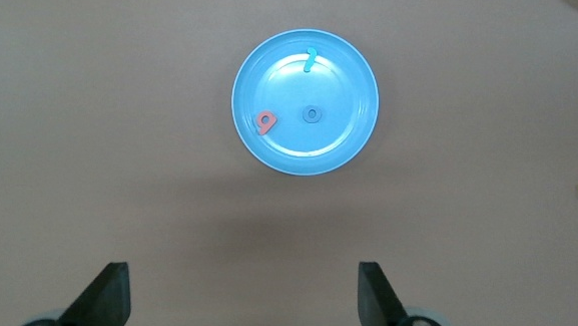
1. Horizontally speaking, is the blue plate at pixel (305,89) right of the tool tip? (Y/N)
Y
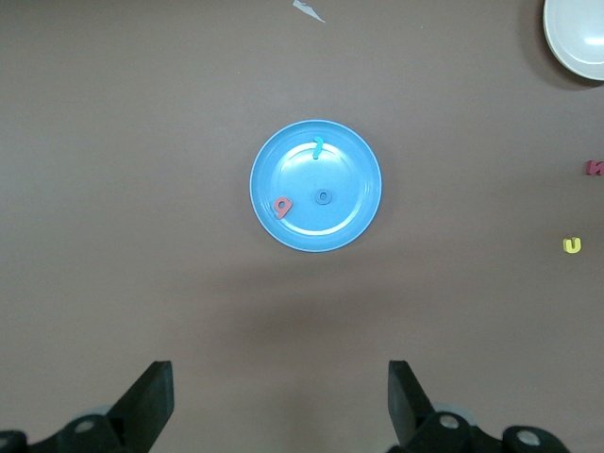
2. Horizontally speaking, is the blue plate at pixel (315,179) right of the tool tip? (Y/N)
Y
